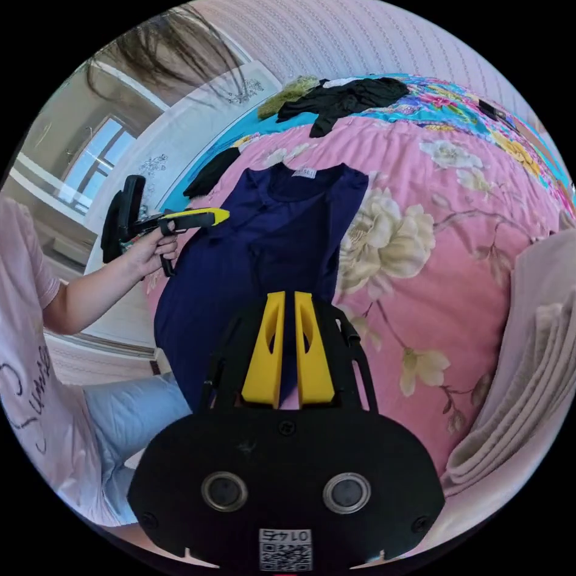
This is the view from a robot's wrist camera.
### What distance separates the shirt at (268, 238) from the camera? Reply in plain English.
Roughly 0.325 m from the viewpoint.

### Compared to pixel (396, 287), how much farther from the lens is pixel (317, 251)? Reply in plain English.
Estimated 0.076 m.

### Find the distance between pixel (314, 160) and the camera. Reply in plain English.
Depth: 0.339 m.

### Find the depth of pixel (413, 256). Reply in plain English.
Its depth is about 0.185 m.

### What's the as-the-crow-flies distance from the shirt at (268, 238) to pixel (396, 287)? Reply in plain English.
roughly 0.240 m

